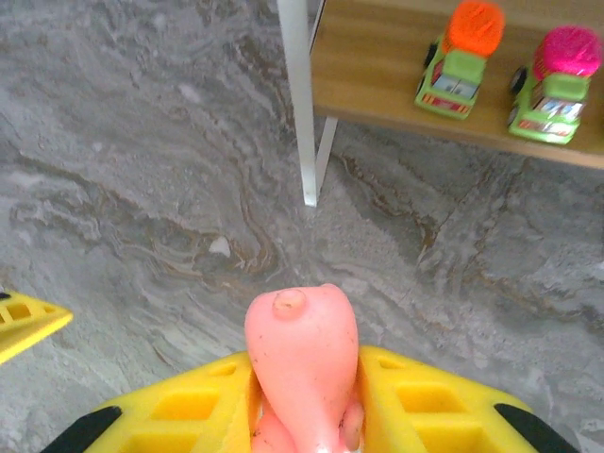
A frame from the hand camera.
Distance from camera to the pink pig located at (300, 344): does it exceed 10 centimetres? nope
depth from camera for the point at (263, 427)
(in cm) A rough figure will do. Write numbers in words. eight centimetres
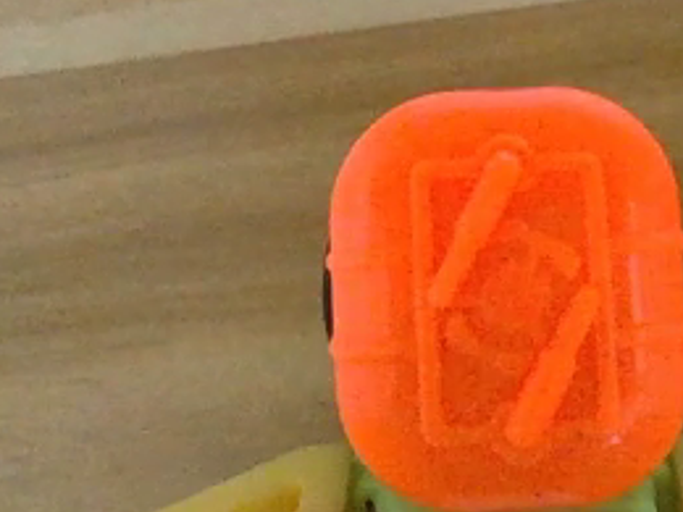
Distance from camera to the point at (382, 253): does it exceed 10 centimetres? nope
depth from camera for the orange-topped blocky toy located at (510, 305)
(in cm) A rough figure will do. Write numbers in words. seven centimetres
